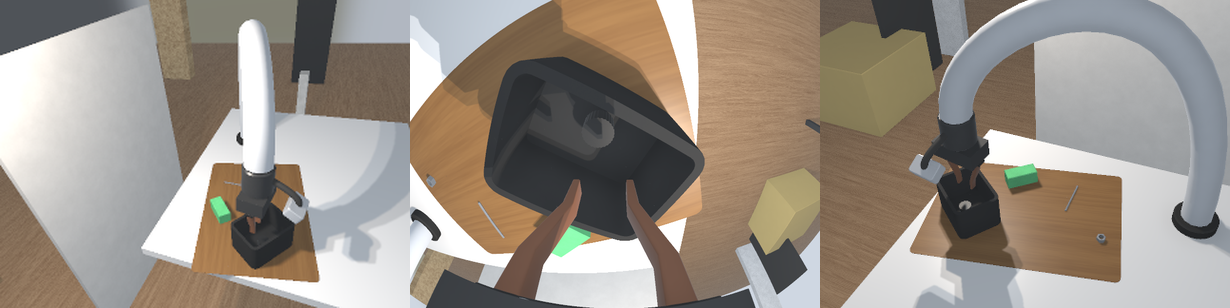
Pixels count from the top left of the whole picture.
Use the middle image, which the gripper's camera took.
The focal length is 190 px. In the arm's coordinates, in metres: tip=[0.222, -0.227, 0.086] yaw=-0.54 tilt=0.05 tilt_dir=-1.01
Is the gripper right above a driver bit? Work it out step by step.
Driver bit: at (490, 219)
Spot straight below the gripper: (605, 143)
Gap right in the image ≈ -0.185 m
Gap up in the image ≈ -0.125 m
Image right, in the arm's axes = (cos(yaw), sin(yaw)) = (cos(-0.54), sin(-0.54)) = (0.858, -0.514)
Image up, in the arm's axes = (-sin(yaw), cos(yaw)) = (0.514, 0.858)
Move = gap right × image right + gap up × image up = -0.185 × (0.858, -0.514) + (-0.125) × (0.514, 0.858) = (-0.223, -0.012) m
New position = tip + move = (0.222, -0.227) + (-0.223, -0.012) = (-0.001, -0.239) m
Length of the move = √((-0.223)² + (-0.012)²) = 0.223 m
Lined up (within 0.02 m)? 0.223 ≥ 0.02, so no
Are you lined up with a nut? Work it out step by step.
Nut: at (431, 181)
Spot straight below the gripper: (605, 143)
Gap right in the image ≈ -0.279 m
Gap up in the image ≈ -0.050 m
Image right, in the arm's axes = (cos(yaw), sin(yaw)) = (cos(-0.54), sin(-0.54)) = (0.858, -0.514)
Image up, in the arm's axes = (-sin(yaw), cos(yaw)) = (0.514, 0.858)
Move = gap right × image right + gap up × image up = -0.279 × (0.858, -0.514) + (-0.050) × (0.514, 0.858) = (-0.265, 0.101) m
New position = tip + move = (0.222, -0.227) + (-0.265, 0.101) = (-0.043, -0.126) m
Length of the move = √((-0.265)² + 0.101²) = 0.284 m
Lined up (within 0.02 m)? 0.284 ≥ 0.02, so no
